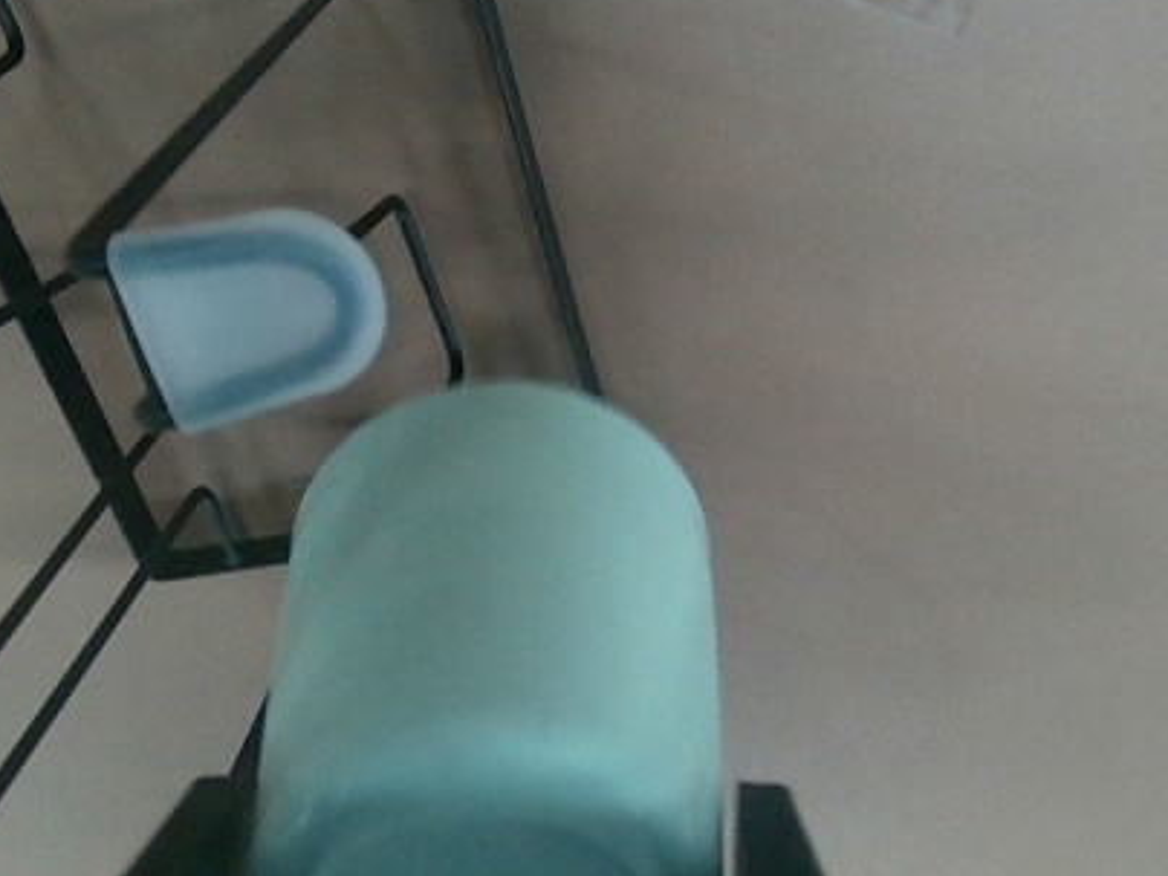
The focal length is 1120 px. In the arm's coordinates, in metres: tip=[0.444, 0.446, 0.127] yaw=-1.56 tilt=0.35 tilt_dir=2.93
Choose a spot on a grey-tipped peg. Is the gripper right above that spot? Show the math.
Grey-tipped peg: pixel (247, 313)
Spot straight below the gripper: (500, 830)
Error right in the image ≈ -0.019 m
Error up in the image ≈ 0.087 m
Image right, in the arm's axes = (cos(yaw), sin(yaw)) = (cos(-1.56), sin(-1.56)) = (0.011, -1.000)
Image up, in the arm's axes = (-sin(yaw), cos(yaw)) = (1.000, 0.011)
Move = error right · image right + error up · image up = -0.019 · (0.011, -1.000) + 0.087 · (1.000, 0.011) = (0.087, 0.020) m
Target = tip + move = (0.444, 0.446) + (0.087, 0.020) = (0.531, 0.466) m
Distance to move = √(0.087² + 0.020²) = 0.089 m
Lined up (within 0.02 m)? 0.089 ≥ 0.02, so no
